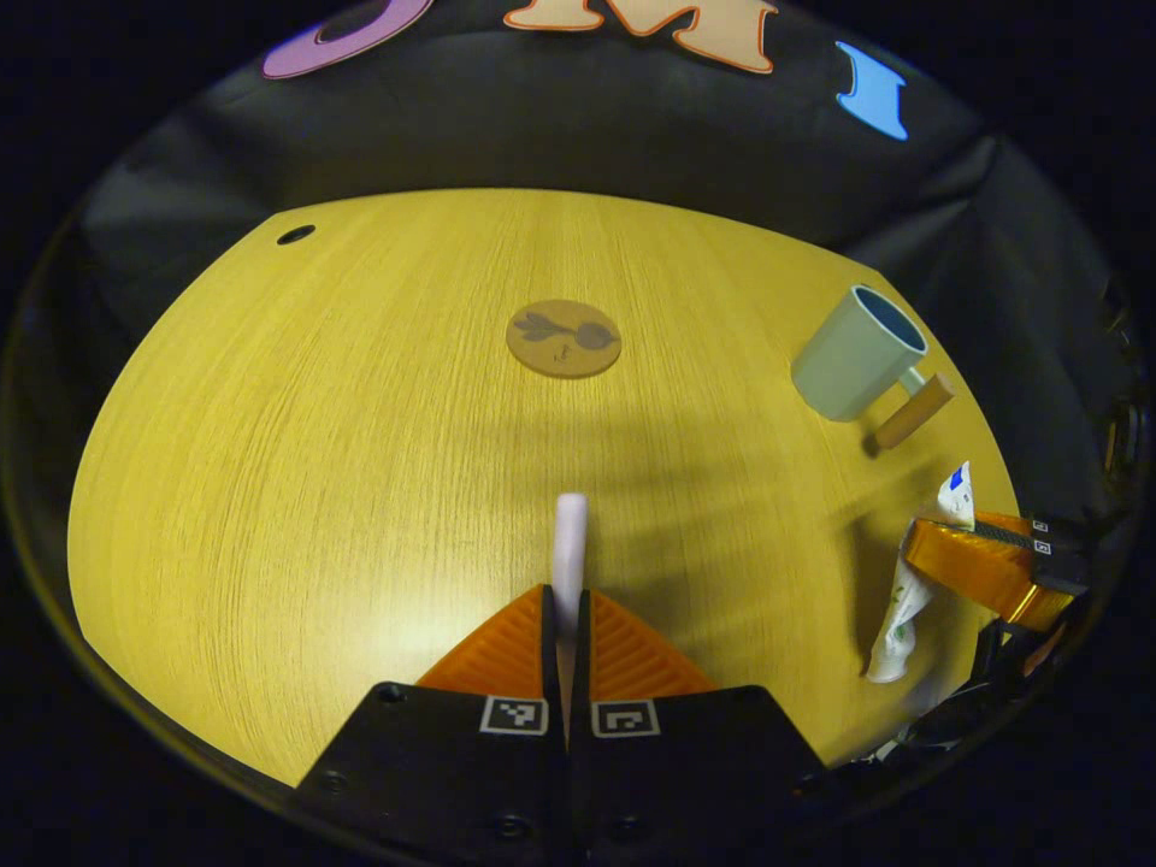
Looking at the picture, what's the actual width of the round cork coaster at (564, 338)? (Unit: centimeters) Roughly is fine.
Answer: 8
